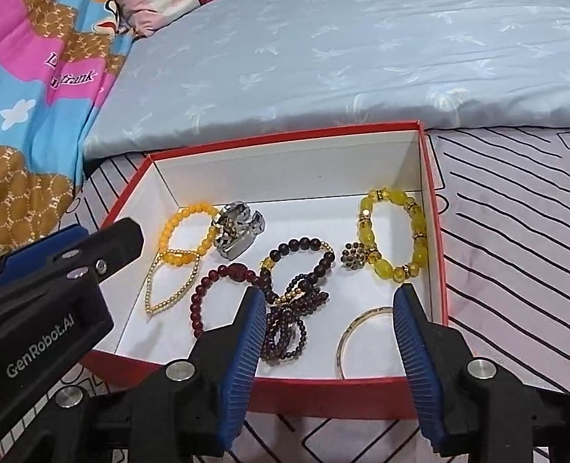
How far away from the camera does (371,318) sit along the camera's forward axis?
9.03 inches

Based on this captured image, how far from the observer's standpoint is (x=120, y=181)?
1.408 ft

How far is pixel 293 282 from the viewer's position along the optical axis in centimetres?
24.7

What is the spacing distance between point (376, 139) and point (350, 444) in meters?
0.201

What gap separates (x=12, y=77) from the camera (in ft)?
1.574

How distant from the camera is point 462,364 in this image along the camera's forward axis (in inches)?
3.09

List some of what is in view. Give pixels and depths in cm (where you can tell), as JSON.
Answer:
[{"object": "bangle", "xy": [358, 332]}, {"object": "box", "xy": [282, 142], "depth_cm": 28.5}, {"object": "tangled dark bead strand", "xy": [296, 313]}]

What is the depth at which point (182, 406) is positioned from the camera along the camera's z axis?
0.244ft

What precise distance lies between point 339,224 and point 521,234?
0.136 m

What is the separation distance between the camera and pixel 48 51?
534 millimetres

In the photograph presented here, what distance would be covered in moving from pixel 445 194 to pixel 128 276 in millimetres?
257

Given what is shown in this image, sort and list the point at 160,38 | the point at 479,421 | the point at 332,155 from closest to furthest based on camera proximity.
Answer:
1. the point at 479,421
2. the point at 332,155
3. the point at 160,38

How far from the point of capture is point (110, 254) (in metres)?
0.136

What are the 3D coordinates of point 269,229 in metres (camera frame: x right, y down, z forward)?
(-0.012, -0.001, 0.308)

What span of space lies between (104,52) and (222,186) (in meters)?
0.477

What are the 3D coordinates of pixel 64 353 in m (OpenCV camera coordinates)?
(-0.055, 0.030, 0.080)

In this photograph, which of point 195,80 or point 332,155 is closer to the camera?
point 332,155

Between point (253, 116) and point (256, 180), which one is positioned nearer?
point (256, 180)
